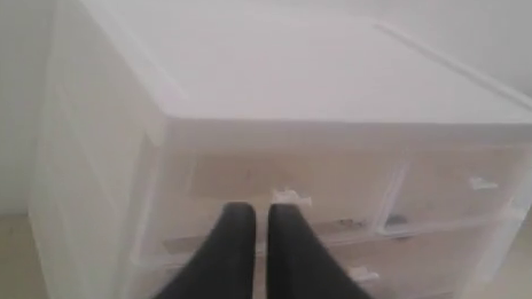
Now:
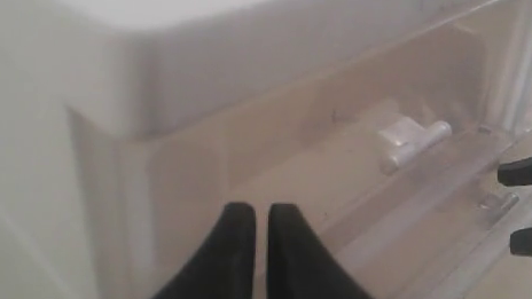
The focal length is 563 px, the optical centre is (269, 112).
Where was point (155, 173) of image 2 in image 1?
[185, 177]
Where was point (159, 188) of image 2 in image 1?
[184, 184]
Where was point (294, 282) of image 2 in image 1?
on the gripper
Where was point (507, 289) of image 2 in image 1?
out of view
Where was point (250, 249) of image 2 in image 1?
on the gripper
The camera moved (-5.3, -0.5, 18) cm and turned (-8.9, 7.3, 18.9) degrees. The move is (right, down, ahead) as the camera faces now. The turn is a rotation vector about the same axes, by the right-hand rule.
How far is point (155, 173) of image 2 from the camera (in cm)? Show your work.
Match in image 1: (185, 177)
Lens distortion: small
Corrected for the turn = (185, 177) rotated by (8.9, -7.3, -18.9) degrees = (124, 127)
Parallax in y = 127 - 173 = -46 px
Pixels from centre = 127 - 112 = 15 px
Depth = (focal length × move down - pixels from centre × move ahead) / parallax = (563 × (-0.5) - 15 × 18) / (-46) = (-281.5 - 270) / (-46) = -551.5 / (-46) = 12.0 cm
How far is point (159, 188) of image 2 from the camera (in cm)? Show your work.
Match in image 1: (184, 184)
Lens distortion: small
Corrected for the turn = (184, 184) rotated by (8.9, -7.3, -18.9) degrees = (126, 134)
Parallax in y = 134 - 188 = -54 px
Pixels from centre = 134 - 112 = 22 px
Depth = (focal length × move down - pixels from centre × move ahead) / parallax = (563 × (-0.5) - 22 × 18) / (-54) = (-281.5 - 396) / (-54) = -677.5 / (-54) = 12.5 cm
